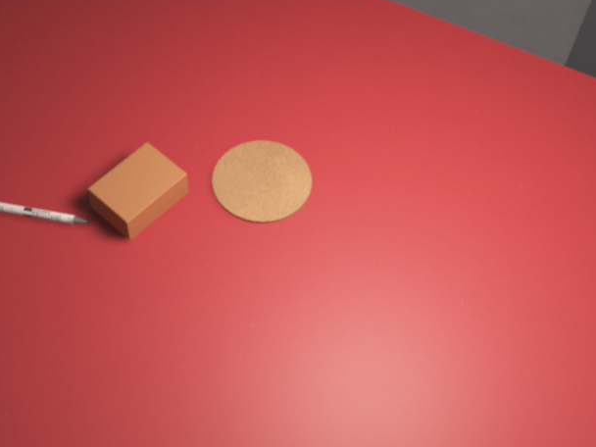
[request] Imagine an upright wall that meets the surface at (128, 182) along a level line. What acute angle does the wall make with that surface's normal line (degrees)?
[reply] 0 degrees
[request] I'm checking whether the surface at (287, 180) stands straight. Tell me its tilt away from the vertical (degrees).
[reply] 90 degrees
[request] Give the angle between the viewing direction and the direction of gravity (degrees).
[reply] 33 degrees
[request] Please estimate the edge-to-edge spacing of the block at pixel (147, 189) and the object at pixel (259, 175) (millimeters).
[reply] 26 millimeters
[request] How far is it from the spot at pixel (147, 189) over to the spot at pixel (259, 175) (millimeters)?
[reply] 122 millimeters
